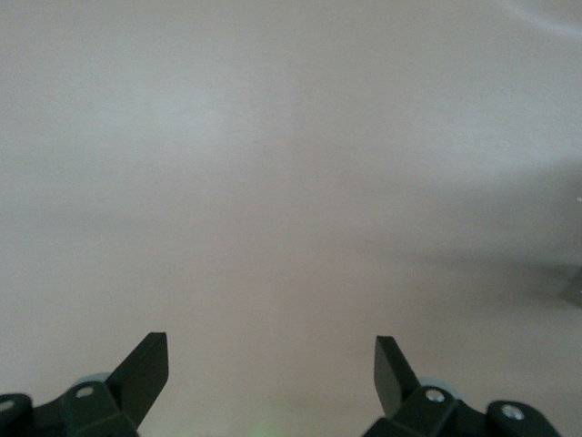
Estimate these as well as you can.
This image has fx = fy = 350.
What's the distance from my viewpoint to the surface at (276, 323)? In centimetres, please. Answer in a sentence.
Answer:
In camera coordinates, the surface at (276, 323) has a depth of 64.8 centimeters.
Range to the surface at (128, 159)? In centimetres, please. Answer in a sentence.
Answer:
The surface at (128, 159) is at a depth of 59.8 centimeters.
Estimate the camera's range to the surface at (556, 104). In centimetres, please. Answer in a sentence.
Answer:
Measured from the camera, the surface at (556, 104) is 55.3 centimeters away.
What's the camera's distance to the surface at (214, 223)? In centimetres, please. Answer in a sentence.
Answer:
As far as I can tell, the surface at (214, 223) is 61.4 centimeters from the camera.
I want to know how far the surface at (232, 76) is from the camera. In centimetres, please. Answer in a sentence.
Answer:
The estimated depth of the surface at (232, 76) from the camera is 56.4 centimeters.
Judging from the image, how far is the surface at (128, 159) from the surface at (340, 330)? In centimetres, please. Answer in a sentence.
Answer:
The actual distance between the surface at (128, 159) and the surface at (340, 330) is close to 48.0 centimeters.
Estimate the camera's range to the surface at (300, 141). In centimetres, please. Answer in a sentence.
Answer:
The depth of the surface at (300, 141) is 58.1 centimeters.
